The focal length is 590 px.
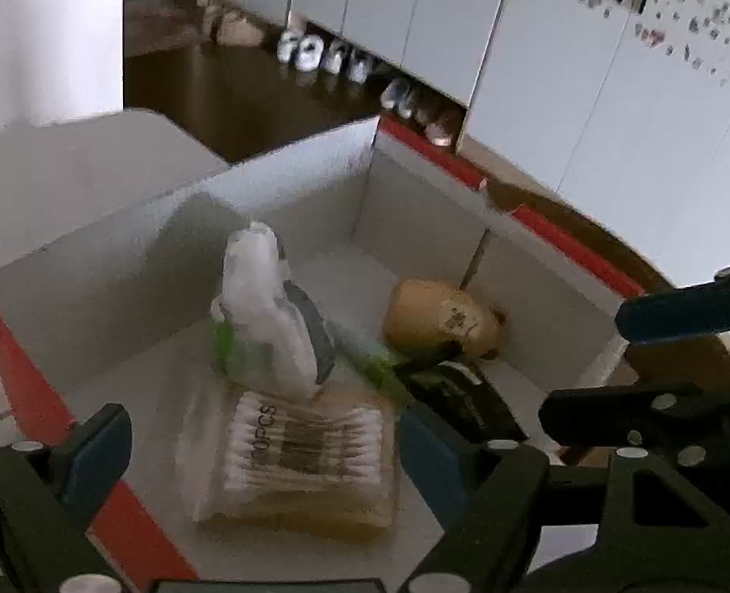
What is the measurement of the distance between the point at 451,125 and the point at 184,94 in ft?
3.35

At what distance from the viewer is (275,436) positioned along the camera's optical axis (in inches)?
10.57

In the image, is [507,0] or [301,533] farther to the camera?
[507,0]

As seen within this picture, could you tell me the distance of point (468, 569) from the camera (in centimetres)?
6.8

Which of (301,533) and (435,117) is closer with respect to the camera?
(301,533)

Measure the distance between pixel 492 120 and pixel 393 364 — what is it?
182.4 centimetres

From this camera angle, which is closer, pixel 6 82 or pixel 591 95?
pixel 6 82

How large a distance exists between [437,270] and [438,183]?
0.07 metres

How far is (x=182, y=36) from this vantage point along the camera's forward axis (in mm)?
2444

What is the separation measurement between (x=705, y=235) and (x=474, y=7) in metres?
1.05

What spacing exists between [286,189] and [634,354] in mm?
349

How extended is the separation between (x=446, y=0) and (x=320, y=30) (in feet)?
2.51

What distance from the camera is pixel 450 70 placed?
6.630 feet

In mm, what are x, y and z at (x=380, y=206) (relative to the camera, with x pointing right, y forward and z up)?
(12, 427, 65)

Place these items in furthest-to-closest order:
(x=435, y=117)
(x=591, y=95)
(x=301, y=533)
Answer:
(x=435, y=117)
(x=591, y=95)
(x=301, y=533)

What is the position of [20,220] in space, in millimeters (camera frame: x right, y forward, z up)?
(-261, 397, 57)

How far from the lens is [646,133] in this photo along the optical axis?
1.62m

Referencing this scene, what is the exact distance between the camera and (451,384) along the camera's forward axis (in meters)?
0.32

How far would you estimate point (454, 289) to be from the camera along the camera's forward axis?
375 mm

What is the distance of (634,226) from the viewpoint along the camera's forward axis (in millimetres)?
1785

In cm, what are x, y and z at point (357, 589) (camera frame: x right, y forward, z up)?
(0.0, 6.3, -3.4)

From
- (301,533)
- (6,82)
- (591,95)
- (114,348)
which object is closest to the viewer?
(301,533)

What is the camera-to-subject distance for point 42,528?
6.9cm
